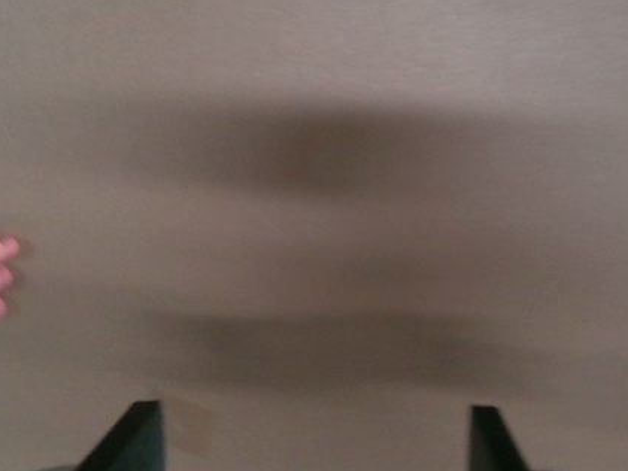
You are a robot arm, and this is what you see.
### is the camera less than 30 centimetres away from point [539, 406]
yep

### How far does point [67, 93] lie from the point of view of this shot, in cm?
22.5 centimetres

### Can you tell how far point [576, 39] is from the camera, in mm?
193 millimetres

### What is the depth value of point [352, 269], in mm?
226 millimetres

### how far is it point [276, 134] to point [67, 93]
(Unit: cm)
8.2 centimetres

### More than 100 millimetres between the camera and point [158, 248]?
yep

